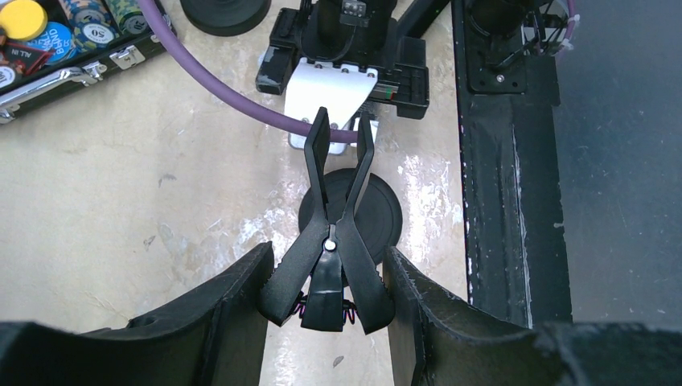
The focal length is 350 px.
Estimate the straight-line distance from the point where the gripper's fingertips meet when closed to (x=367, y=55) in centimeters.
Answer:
17.8

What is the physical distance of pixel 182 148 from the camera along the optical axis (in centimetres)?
39.0

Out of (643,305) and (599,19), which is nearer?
(643,305)

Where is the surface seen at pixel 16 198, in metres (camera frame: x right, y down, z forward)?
(-0.357, 0.002, 0.370)

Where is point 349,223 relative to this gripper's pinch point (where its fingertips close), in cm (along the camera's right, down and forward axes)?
(0.9, -1.5, -2.5)

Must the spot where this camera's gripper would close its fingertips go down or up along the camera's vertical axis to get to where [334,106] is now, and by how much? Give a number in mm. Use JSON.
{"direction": "up", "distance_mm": 84}

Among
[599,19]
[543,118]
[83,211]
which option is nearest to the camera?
[83,211]

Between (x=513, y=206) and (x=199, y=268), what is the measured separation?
1.163 ft

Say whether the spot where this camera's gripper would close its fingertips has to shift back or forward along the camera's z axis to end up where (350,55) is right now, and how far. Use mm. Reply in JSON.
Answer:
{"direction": "forward", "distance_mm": 115}

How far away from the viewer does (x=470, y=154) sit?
0.404m

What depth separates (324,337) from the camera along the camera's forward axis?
0.361m

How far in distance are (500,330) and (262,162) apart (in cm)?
35.8

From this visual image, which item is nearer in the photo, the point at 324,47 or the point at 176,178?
the point at 324,47

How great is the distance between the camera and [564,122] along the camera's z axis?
0.411m

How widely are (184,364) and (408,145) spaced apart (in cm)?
37.0

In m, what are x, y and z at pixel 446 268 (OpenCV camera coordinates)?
(0.111, 0.080, 0.381)

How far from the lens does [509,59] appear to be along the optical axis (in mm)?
409

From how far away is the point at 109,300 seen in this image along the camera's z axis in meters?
0.356

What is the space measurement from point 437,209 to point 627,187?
8.96 inches

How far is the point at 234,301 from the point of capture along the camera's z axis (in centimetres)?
8.8

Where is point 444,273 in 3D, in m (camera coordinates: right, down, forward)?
(0.108, 0.085, 0.380)

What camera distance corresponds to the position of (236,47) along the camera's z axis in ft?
1.364

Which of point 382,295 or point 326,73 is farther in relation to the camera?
point 326,73

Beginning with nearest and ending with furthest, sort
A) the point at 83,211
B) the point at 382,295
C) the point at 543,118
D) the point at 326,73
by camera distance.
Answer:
the point at 382,295
the point at 326,73
the point at 83,211
the point at 543,118

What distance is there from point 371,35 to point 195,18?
0.266 m

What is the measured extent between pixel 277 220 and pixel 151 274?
14.4cm

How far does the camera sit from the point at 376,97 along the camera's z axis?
0.272 m
